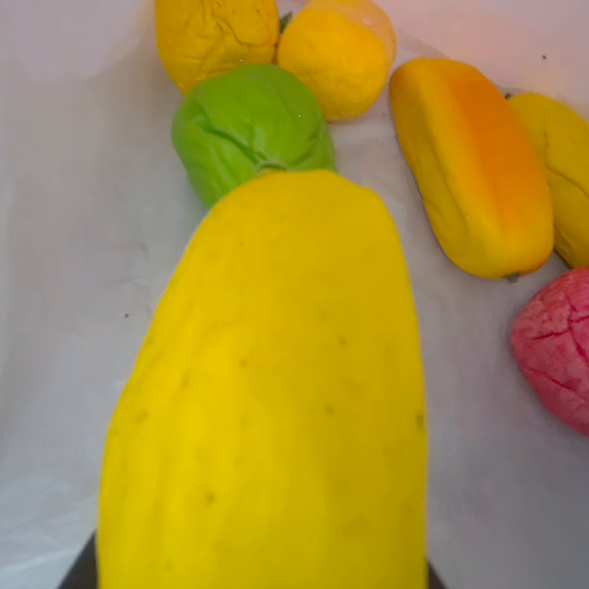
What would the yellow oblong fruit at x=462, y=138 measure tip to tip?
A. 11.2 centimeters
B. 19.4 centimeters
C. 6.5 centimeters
A
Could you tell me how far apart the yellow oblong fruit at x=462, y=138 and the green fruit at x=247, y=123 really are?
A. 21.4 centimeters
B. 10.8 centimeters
B
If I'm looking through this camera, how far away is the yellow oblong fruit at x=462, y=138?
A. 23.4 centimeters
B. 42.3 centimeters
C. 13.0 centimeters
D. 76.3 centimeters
A
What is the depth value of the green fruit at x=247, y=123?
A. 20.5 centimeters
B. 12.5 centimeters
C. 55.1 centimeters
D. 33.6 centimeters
A
